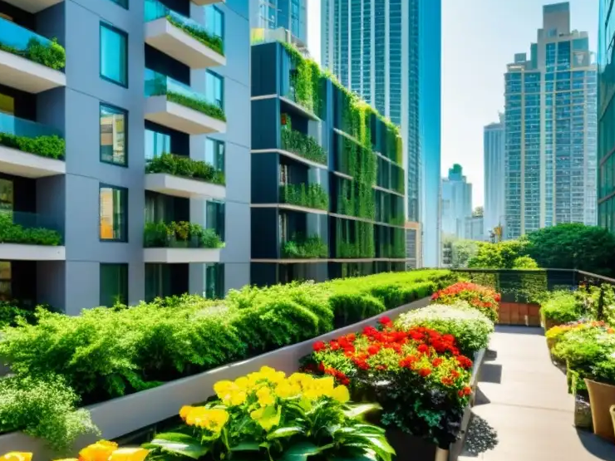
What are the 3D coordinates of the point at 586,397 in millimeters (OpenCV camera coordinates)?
(3561, 2131, 5939)

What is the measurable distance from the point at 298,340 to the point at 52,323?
2.93 meters

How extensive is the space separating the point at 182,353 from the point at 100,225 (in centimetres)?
1242

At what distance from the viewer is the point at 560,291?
48.8 ft

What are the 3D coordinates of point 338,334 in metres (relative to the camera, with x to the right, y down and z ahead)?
(0.45, 1.48, 6.96)

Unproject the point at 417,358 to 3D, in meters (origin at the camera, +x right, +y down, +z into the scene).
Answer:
(0.97, 1.13, 4.25)

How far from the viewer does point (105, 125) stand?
15856 millimetres

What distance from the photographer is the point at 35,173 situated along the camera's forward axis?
47.1 feet

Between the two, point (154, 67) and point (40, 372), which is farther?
point (154, 67)

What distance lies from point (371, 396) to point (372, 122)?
32290mm

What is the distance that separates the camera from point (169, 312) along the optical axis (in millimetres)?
5103

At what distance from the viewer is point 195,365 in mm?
4459

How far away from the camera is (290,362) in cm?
552

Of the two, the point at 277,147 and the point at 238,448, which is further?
the point at 277,147

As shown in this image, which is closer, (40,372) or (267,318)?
(40,372)

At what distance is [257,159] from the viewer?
2392 cm

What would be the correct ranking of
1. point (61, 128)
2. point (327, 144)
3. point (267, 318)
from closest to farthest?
point (267, 318) < point (61, 128) < point (327, 144)

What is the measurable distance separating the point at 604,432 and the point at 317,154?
22379 millimetres

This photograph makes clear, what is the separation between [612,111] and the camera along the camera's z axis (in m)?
29.2

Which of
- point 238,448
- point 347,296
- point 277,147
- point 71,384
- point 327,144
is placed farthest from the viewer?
point 327,144

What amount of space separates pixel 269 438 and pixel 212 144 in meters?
18.9

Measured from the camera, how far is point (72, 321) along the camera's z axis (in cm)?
389

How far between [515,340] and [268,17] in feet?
252
